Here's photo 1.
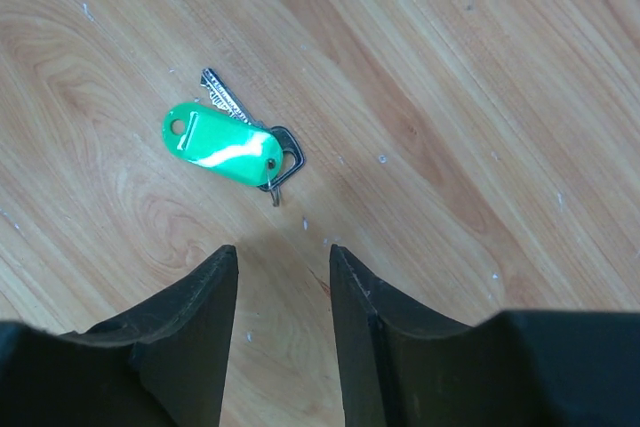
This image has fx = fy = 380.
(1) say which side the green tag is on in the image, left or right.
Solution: Left
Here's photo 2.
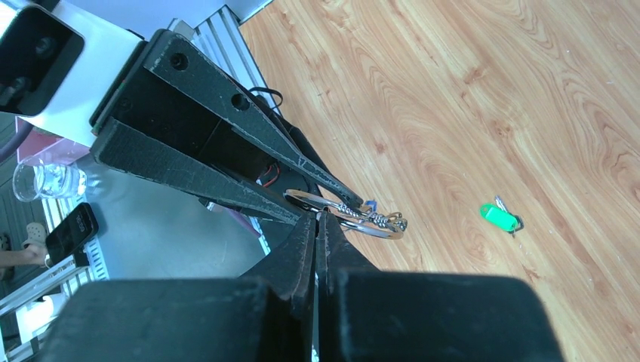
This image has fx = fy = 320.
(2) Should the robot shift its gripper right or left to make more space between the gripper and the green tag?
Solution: Left
